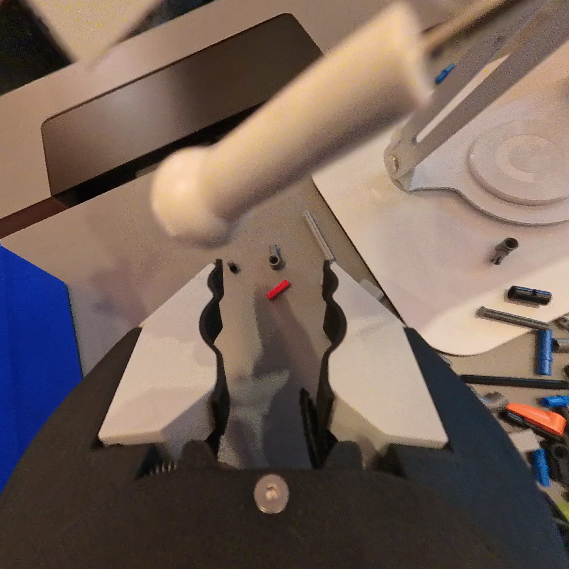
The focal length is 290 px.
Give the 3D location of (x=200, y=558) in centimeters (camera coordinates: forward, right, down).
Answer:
(4.0, -1.2, 4.0)

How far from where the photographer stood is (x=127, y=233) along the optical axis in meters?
0.209

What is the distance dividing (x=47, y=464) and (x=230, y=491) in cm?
3.8

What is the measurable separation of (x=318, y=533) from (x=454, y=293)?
15.5 cm

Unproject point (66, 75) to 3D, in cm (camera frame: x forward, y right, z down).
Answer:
(28.5, -21.7, -20.7)

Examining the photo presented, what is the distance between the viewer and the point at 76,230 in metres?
0.215

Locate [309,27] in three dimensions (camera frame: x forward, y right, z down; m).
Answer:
(0.266, 0.022, -0.229)

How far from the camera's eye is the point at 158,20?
1.573 meters

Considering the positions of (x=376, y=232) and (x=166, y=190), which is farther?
(x=376, y=232)

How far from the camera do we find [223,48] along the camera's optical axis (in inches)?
10.62

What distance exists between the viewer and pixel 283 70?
0.250 metres

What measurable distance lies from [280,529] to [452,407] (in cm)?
4.8

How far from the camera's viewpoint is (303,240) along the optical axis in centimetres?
19.1

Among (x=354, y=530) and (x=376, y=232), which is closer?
(x=354, y=530)

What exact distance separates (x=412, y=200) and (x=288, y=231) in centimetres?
8.1

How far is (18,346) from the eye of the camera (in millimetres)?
133

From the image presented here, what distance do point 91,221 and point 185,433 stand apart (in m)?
0.214

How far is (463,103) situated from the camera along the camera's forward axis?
118 millimetres

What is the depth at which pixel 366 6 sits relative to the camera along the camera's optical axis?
266mm

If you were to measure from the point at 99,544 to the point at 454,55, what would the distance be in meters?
0.311
